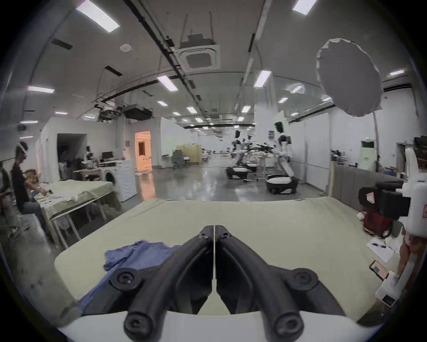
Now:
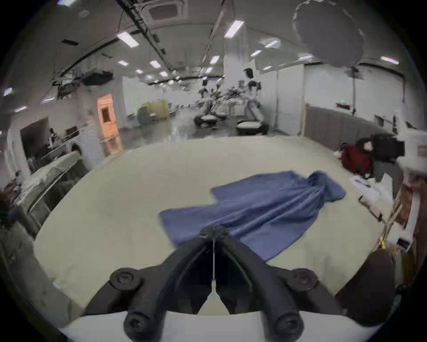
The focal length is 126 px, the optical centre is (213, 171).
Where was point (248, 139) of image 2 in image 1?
[277, 203]
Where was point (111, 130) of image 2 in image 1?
[145, 164]
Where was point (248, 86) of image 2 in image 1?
[279, 141]
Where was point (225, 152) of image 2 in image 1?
[255, 221]
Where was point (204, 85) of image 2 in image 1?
[237, 137]
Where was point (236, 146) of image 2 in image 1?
[266, 214]
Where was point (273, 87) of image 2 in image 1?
[301, 138]
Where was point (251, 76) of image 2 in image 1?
[281, 130]
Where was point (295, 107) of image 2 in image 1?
[323, 159]
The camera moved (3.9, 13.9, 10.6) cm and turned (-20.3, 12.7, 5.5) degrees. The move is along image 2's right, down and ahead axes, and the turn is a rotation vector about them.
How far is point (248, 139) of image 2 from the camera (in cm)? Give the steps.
Match in image 1: (277, 203)
Lens distortion: too large to triangulate
Depth by eye ~ 103.1 cm
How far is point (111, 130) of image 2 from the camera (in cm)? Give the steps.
Match in image 1: (145, 164)
Lens distortion: too large to triangulate
Depth by eye ~ 525.5 cm
